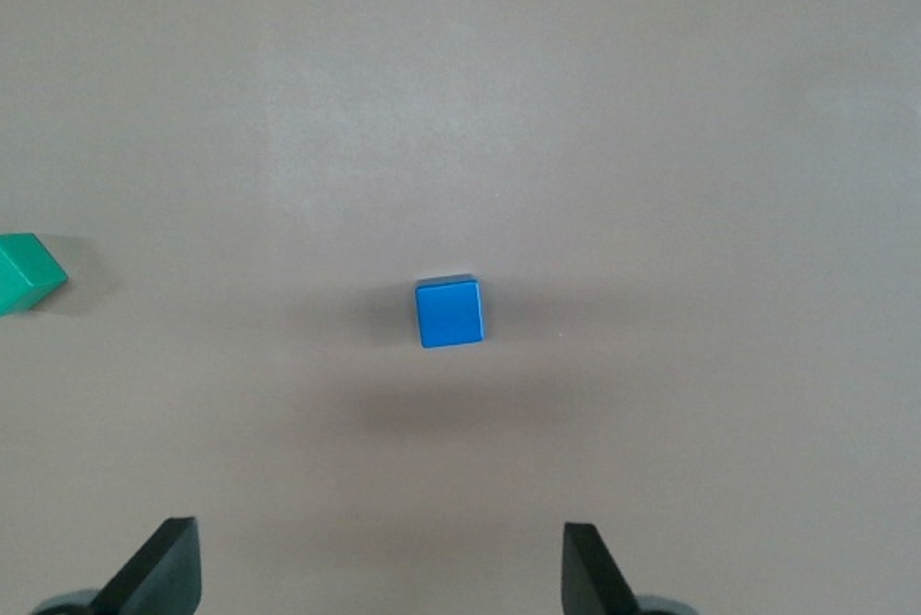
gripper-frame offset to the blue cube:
right 0.03 metres; up 0.02 metres; forward 0.33 metres
